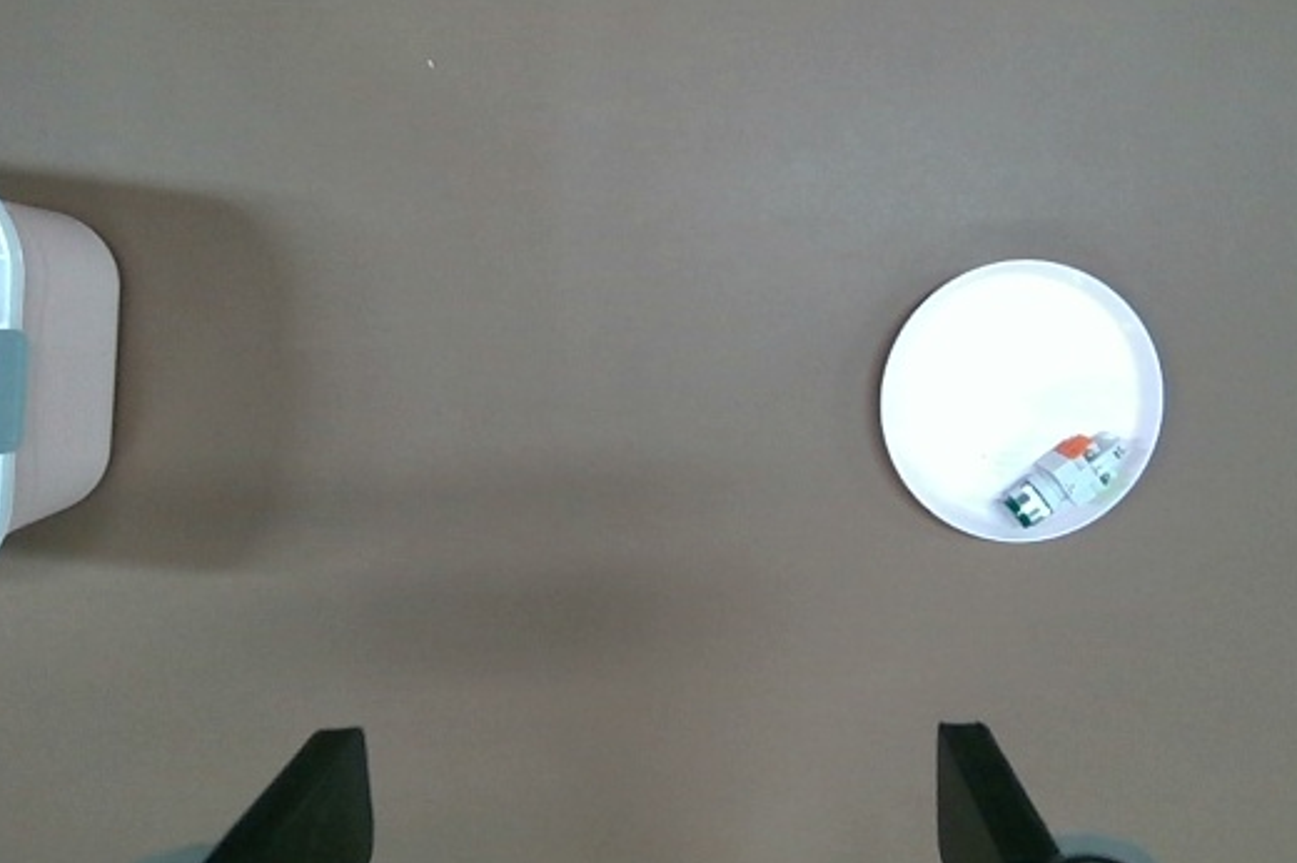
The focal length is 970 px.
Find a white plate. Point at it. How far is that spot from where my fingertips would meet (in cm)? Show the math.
Where the fingertips would meet: pixel (653, 744), depth ≈ 16.4 cm
White plate: pixel (1023, 357), depth ≈ 63.7 cm
Forward = object depth - fingertip depth = 63.7 - 16.4 = 47.3 cm
Right of the fingertips ≈ 21.4 cm
Down from the fingertips ≈ -8.3 cm
Straight-line distance = sqrt(forward^2 + right^2 + down^2) = sqrt(47.3^2 + 21.4^2 + (-8.3)^2) = 52.6 cm
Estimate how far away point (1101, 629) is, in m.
0.658
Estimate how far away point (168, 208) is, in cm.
63.6
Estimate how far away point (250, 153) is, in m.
0.633
